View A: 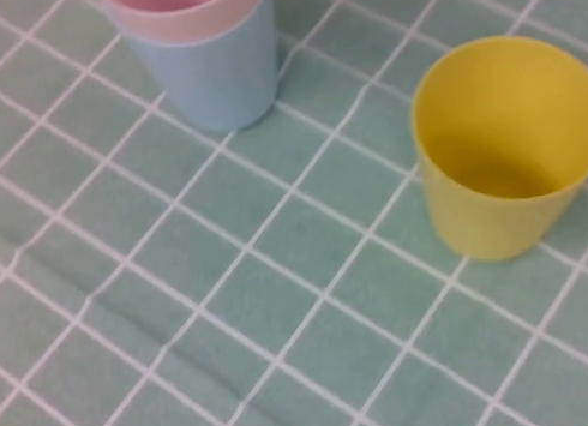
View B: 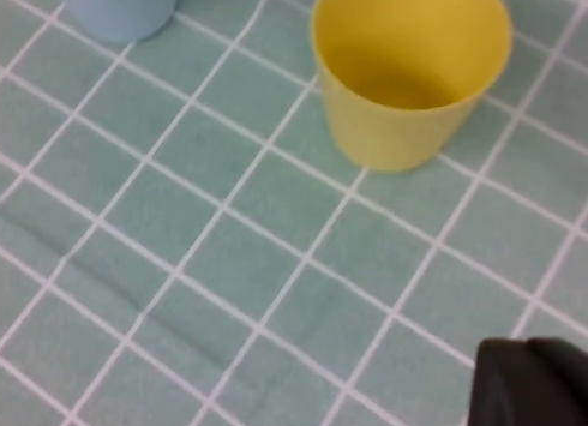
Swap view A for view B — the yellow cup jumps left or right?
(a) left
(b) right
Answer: (a)
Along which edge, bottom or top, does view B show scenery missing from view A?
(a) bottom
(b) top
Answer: (a)
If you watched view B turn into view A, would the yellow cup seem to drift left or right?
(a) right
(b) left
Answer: (a)
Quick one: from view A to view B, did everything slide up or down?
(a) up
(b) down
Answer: (a)
